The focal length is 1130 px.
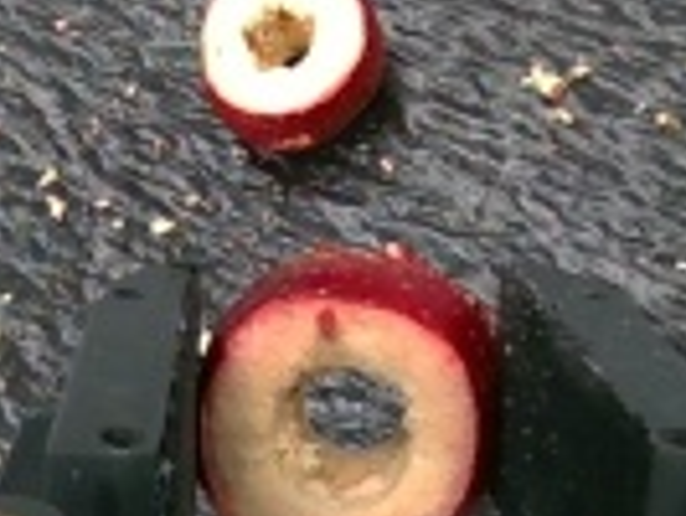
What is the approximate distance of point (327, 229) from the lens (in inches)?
7.03

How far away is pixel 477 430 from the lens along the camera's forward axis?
93 millimetres

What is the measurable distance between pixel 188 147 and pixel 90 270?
1.05 inches

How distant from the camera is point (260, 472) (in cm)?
9.3

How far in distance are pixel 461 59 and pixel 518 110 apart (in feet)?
0.042

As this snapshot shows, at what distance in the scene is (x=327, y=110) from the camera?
0.554 feet

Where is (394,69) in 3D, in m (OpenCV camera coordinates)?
(0.008, -0.030, 0.183)

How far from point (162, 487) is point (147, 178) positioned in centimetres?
12.2

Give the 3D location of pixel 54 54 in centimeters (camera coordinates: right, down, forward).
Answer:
(-5.1, -3.6, 19.5)

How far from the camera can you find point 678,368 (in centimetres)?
8.0

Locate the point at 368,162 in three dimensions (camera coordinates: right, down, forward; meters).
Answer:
(0.004, -0.015, 0.180)

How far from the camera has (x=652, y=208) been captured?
0.545 feet

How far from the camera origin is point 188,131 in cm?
18.9

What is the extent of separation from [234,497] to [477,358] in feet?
0.077

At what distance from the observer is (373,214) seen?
7.00 inches

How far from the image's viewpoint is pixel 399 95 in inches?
7.16

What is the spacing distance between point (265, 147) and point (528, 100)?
41 millimetres

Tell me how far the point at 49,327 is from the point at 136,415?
11.6 centimetres
